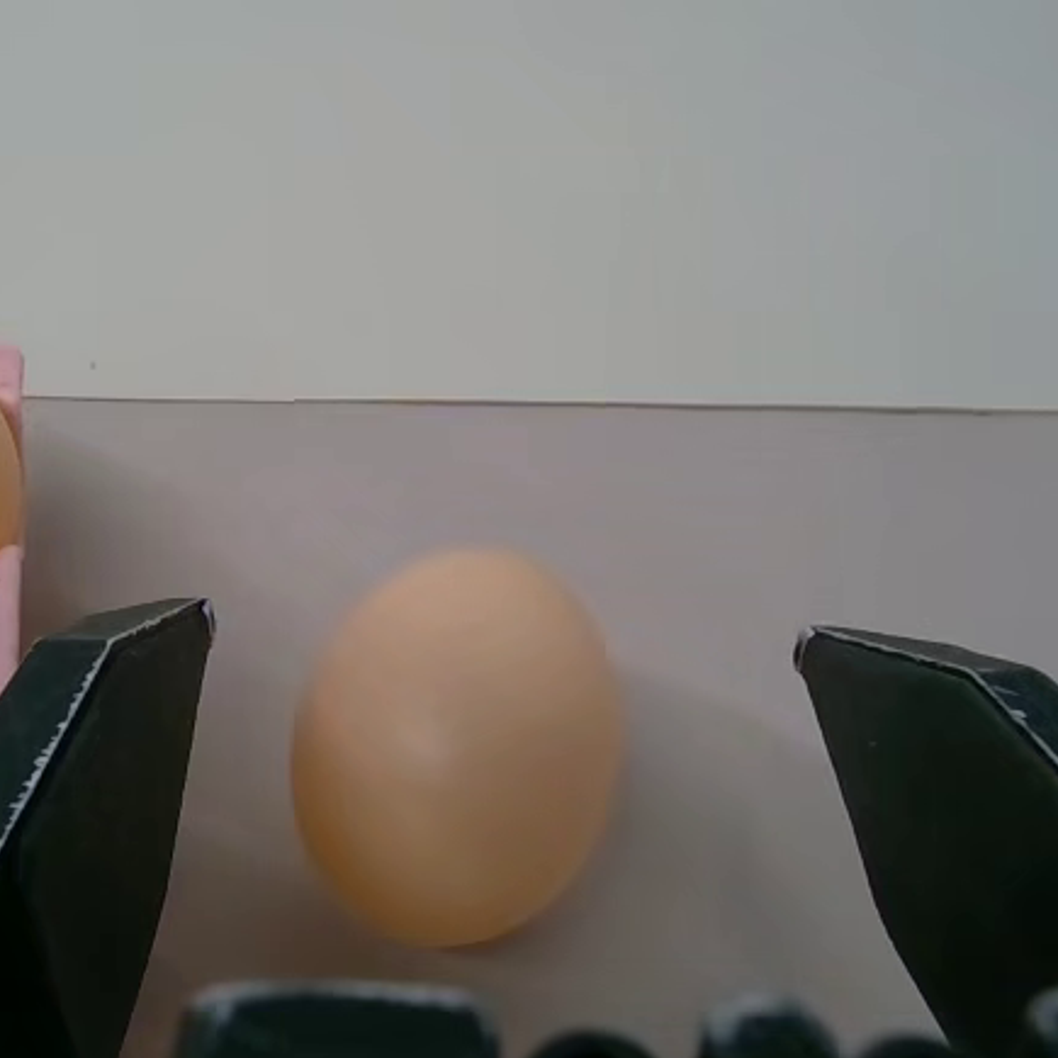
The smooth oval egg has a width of 0.039 meters.
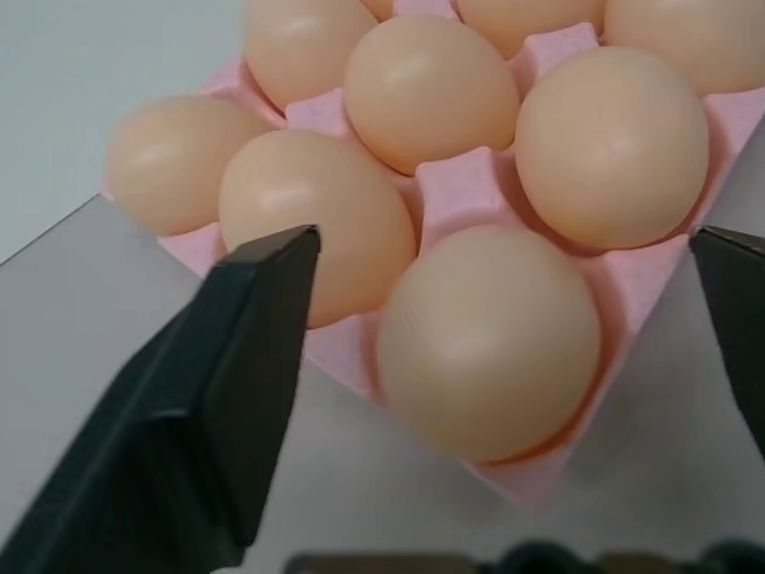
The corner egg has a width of 0.038 meters.
